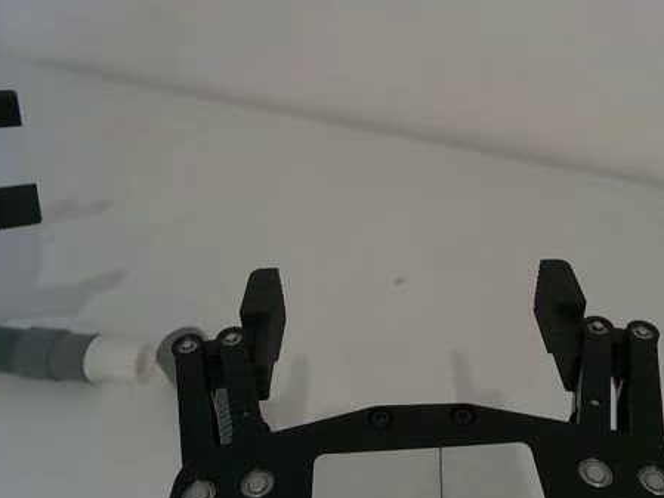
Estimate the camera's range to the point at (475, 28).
15.3 inches
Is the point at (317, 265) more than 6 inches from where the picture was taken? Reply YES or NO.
YES
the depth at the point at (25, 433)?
11.6 inches
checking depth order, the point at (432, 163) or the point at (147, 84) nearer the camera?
the point at (432, 163)
